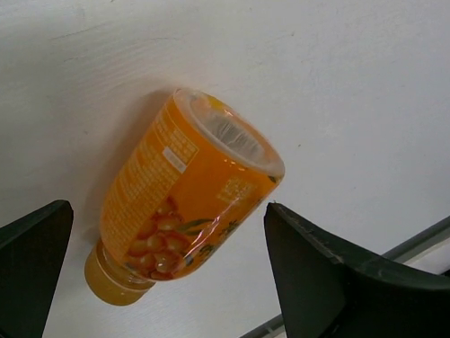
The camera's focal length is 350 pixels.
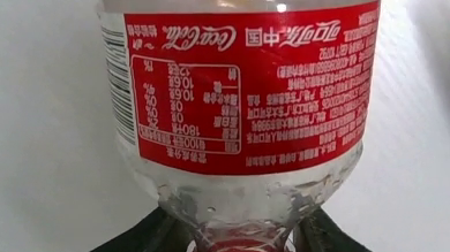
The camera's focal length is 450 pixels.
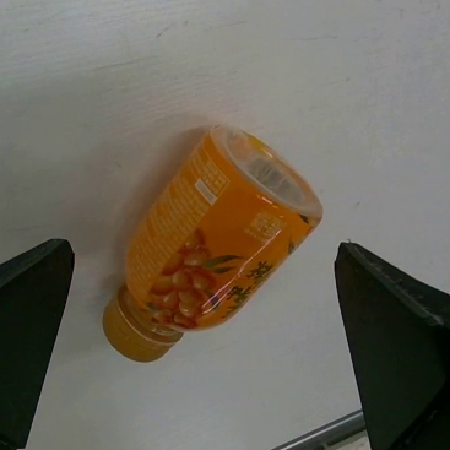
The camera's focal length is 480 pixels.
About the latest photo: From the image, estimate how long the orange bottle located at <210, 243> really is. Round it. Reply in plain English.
Estimated 0.12m.
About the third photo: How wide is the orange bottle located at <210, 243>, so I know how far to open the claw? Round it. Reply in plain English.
That'd be about 0.06m.
